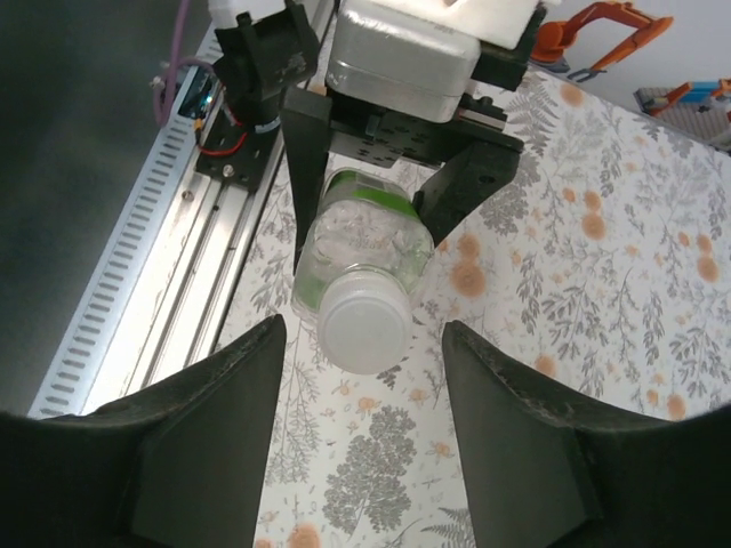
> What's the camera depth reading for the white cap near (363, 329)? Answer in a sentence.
The white cap near (363, 329) sits about 15.1 centimetres away.
